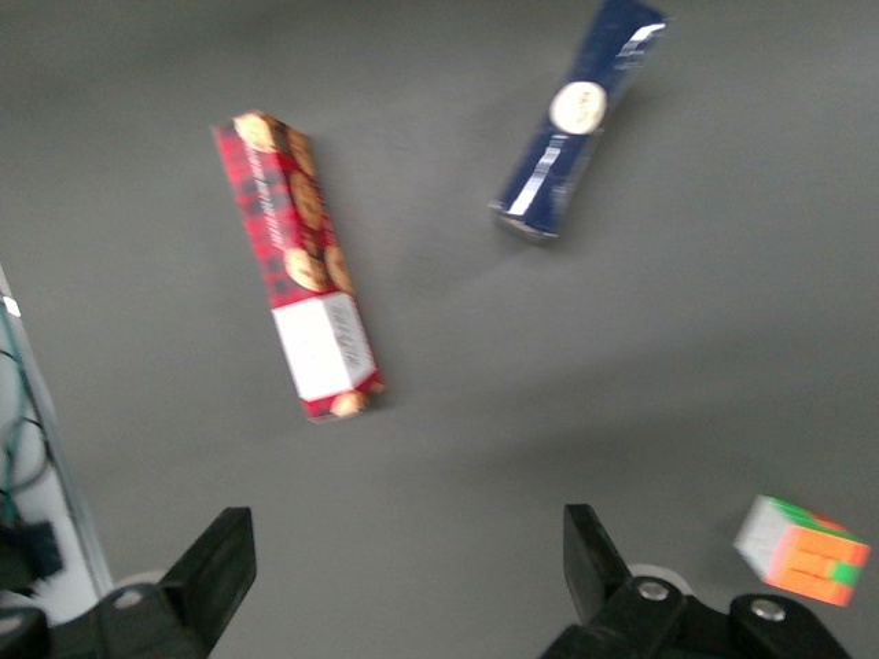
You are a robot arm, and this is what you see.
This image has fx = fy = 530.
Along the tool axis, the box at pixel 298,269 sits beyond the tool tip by twenty-six centimetres.
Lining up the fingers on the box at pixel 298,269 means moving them ten centimetres to the left and six centimetres up.
